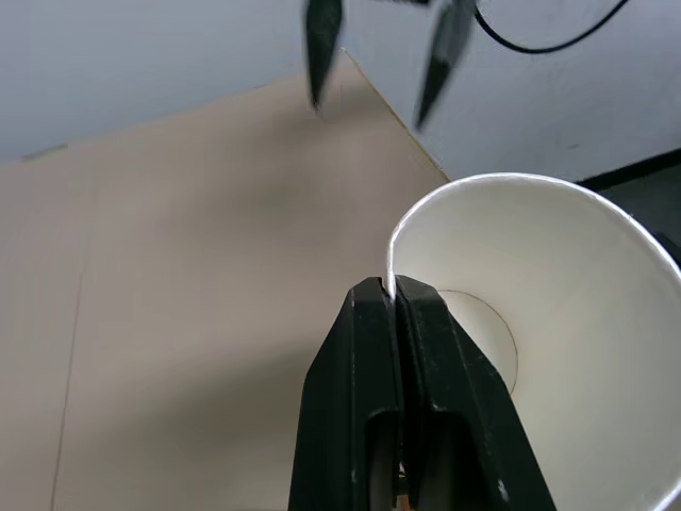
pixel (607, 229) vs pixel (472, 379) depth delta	3.3 cm
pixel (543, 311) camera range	13.3 cm
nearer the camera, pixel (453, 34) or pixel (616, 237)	Pixel (616, 237)
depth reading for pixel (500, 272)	13.6 cm
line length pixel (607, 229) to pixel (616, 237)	0.3 cm
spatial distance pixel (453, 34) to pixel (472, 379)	16.5 cm
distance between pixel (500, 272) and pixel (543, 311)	1.8 cm
